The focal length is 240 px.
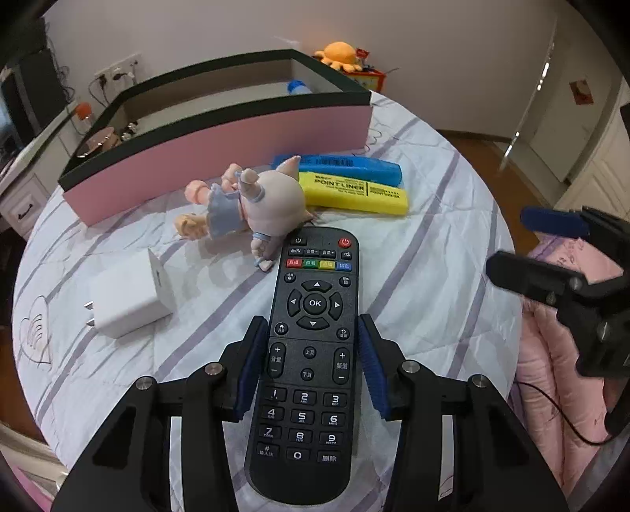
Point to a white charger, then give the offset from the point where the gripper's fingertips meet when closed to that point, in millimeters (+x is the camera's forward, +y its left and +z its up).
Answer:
(126, 295), offset (-25, 101, 14)

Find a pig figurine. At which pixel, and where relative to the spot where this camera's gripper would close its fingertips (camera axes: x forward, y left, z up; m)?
[260, 205], offset (-0.006, 0.026, 0.063)

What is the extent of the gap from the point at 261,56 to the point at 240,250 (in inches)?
12.85

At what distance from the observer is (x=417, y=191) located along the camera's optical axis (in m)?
0.181

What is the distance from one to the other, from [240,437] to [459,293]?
14.9 cm

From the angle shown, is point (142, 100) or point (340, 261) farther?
point (142, 100)

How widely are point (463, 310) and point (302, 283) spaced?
0.329 feet

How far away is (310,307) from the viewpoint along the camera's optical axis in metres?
0.116

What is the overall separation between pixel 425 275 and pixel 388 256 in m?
0.026

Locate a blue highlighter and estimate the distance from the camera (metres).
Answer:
[347,166], 0.172 metres

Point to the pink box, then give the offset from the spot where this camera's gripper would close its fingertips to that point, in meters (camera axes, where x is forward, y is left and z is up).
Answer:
[221,158], offset (0.040, 0.069, 0.114)

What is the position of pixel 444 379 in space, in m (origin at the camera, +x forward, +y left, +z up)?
(0.071, -0.049, -0.044)

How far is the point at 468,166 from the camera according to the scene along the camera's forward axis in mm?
215

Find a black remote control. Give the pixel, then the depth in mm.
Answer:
(311,335), 109 mm

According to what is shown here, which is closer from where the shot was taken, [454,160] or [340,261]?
[340,261]

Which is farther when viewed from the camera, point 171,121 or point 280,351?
point 171,121

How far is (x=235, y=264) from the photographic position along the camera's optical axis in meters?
0.143

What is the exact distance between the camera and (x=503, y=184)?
55.00 inches

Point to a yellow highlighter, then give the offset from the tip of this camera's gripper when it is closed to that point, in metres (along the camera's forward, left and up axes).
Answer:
(354,193), offset (0.029, -0.031, 0.079)

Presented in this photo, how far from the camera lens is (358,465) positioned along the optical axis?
0.083 m

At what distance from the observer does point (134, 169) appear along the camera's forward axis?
142mm

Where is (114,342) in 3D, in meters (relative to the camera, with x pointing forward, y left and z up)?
(0.107, 0.120, -0.052)

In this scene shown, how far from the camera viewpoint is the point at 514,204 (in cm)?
128.2
